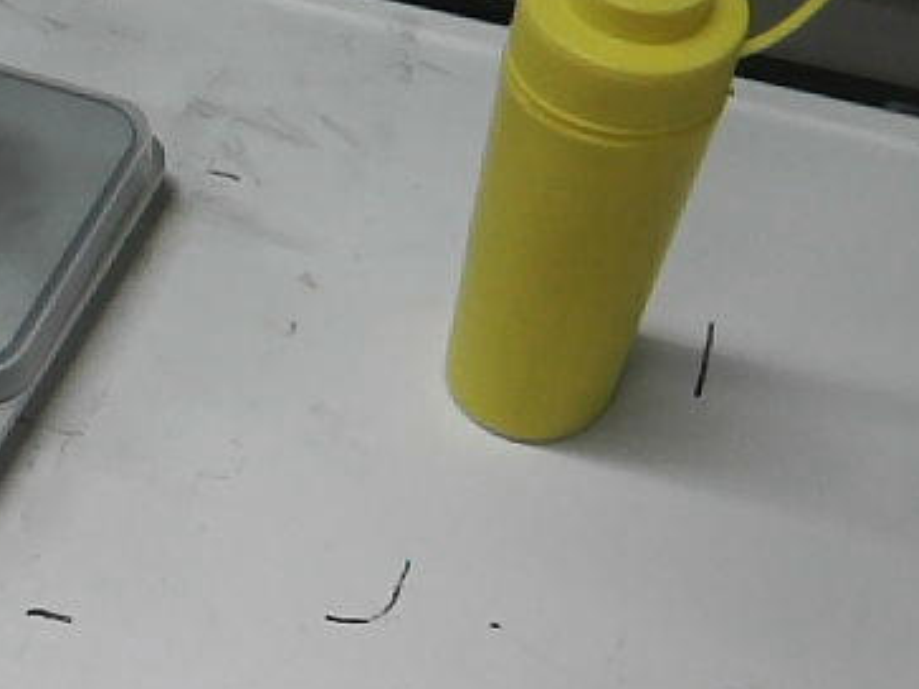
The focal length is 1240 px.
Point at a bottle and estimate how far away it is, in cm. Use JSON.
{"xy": [631, 16], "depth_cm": 31.8}
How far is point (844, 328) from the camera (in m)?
0.491
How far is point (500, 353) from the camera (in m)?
0.425
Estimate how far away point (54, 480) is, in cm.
43.9
